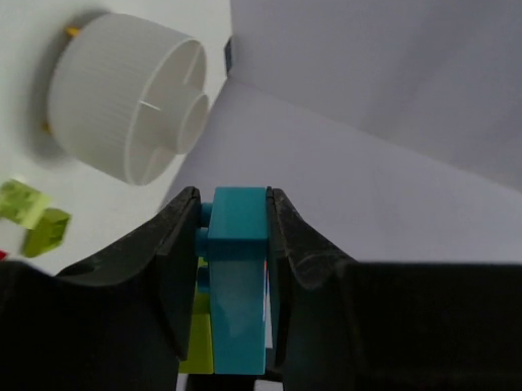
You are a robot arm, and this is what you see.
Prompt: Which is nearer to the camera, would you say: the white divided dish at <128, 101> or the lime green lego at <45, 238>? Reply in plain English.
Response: The nearer to the camera, of the white divided dish at <128, 101> and the lime green lego at <45, 238>, is the white divided dish.

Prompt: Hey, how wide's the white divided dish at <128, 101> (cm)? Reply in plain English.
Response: From the image, the width of the white divided dish at <128, 101> is estimated at 14cm.

